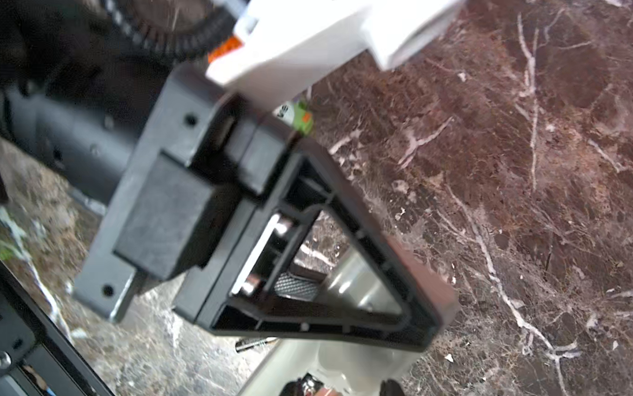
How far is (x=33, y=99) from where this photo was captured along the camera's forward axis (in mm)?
103

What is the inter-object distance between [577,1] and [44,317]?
611 millimetres

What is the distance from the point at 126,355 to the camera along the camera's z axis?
0.31m

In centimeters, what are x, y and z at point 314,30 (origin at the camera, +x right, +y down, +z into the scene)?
(0.0, -4.7, 9.8)

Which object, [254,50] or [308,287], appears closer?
[254,50]

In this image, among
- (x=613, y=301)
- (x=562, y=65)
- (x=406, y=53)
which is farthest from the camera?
(x=562, y=65)

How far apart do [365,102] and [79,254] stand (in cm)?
31.4

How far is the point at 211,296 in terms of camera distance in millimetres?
98

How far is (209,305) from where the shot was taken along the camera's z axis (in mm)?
98

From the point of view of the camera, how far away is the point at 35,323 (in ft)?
1.03

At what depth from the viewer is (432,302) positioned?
0.350 ft

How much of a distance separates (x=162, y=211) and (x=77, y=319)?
1.061 ft

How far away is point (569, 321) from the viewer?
283 millimetres

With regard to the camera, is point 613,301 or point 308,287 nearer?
point 308,287

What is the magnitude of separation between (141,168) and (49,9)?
8.4cm

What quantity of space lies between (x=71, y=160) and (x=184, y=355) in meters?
0.26

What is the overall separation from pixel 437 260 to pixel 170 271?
0.890 ft

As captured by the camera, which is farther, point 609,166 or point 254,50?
point 609,166

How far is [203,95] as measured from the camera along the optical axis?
75mm

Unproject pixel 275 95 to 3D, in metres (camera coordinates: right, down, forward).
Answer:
(-0.014, -0.034, 0.117)

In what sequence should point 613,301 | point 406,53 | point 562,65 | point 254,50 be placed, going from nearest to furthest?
point 254,50 < point 406,53 < point 613,301 < point 562,65

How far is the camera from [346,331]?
0.359 ft

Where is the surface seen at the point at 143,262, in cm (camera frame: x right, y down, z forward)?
(-4.2, 1.5, 7.9)
